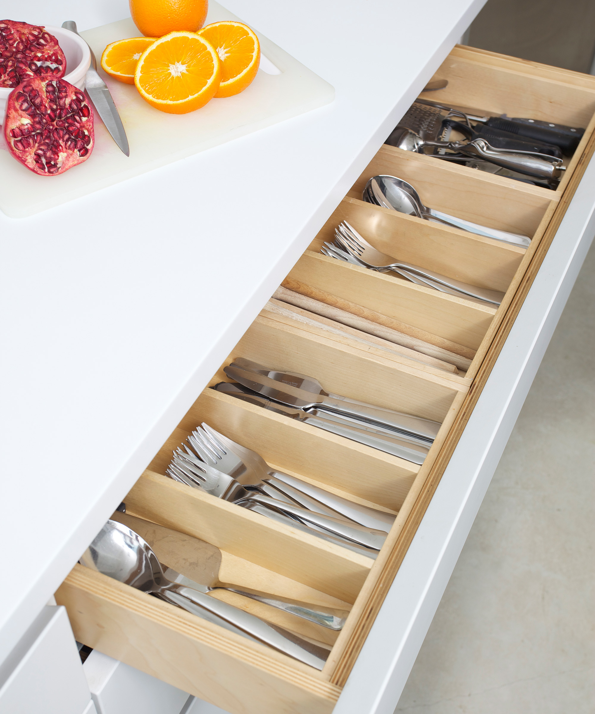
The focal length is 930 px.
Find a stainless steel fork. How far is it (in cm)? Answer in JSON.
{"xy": [246, 496], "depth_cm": 80.6}
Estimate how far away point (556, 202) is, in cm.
91.1
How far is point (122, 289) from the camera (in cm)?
66.1
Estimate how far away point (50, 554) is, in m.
0.554
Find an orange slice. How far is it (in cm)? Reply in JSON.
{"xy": [178, 73], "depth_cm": 76.6}
